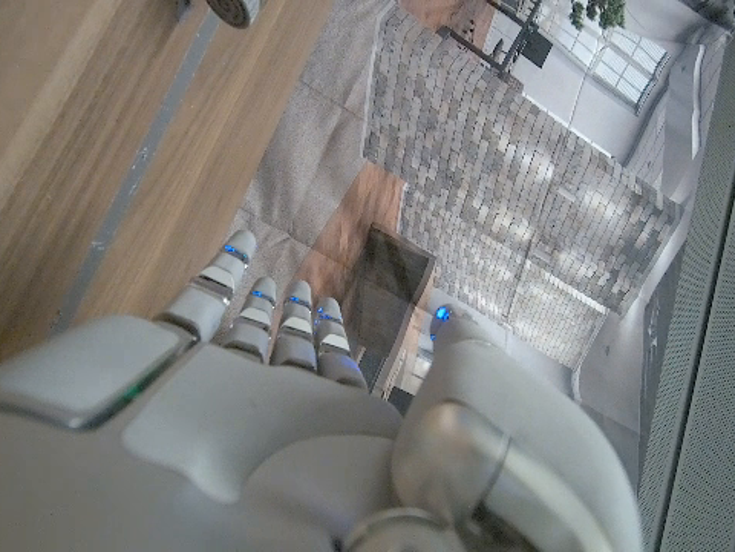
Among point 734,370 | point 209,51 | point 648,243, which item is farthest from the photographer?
point 734,370

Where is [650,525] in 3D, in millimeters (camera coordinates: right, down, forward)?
(1004, 820, 1205)

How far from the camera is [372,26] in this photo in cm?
60.8

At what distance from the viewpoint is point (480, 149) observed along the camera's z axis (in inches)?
25.03

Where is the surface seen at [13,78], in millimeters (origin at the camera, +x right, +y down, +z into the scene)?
(-136, -70, 130)

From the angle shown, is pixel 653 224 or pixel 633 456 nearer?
pixel 633 456

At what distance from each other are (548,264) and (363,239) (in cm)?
35.7

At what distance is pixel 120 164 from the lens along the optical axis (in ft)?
0.686

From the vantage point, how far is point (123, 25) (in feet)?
0.561

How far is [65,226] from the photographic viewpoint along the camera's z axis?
0.185 meters

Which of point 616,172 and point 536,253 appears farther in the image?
point 616,172

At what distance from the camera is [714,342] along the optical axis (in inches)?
49.39

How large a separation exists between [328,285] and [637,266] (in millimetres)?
626

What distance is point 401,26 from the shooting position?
2.054 ft

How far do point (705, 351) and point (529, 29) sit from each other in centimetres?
129.7

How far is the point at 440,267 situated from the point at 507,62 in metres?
0.418

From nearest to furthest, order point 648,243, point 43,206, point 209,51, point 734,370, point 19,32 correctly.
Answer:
1. point 19,32
2. point 43,206
3. point 209,51
4. point 648,243
5. point 734,370

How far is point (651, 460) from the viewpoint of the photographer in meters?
1.280

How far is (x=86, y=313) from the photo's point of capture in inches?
9.21

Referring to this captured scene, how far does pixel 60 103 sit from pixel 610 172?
2.793 feet

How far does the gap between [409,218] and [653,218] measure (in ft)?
1.786

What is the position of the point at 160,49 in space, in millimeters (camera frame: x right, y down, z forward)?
(-124, -124, 204)

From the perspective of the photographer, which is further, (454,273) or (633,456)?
(633,456)
